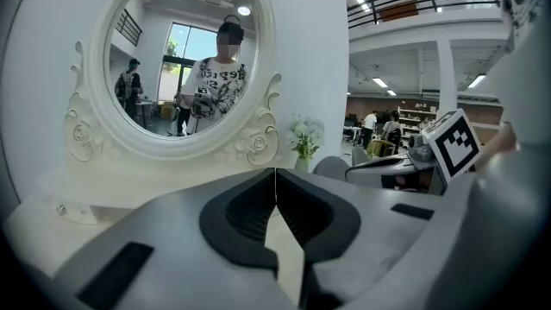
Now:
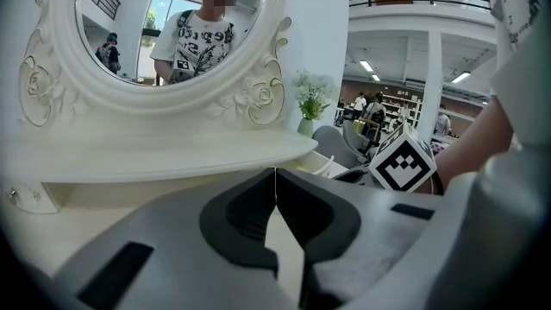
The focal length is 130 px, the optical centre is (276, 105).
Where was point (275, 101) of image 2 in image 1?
[270, 146]
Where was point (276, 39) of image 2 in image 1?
[268, 94]
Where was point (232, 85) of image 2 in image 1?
[232, 137]
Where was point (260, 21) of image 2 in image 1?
[253, 81]
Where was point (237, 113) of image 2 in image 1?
[237, 158]
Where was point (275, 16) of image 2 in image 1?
[266, 74]
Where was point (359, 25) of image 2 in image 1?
[366, 44]
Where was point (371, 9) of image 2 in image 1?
[377, 27]
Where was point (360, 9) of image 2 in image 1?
[367, 28]
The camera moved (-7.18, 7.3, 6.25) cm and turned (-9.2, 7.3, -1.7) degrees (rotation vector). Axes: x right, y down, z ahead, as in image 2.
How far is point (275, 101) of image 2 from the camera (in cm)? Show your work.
In image 1: (270, 146)
Lens distortion: small
Without the rotation = (270, 146) rotated by (9.2, -7.3, 1.7) degrees = (253, 124)
Disparity in y = 124 − 101 = 23 px
Pixels from centre = 124 − 105 = 19 px
Depth = (focal length × move down − pixels from centre × move ahead) / disparity = (130 × 7.3 − 19 × 6.25) / 23 = (949 − 118.75) / 23 = 830.25 / 23 = 36.1 cm
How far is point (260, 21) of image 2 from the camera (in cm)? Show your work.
In image 1: (253, 81)
Lens distortion: too large to triangulate
Depth ≈ 28.0 cm
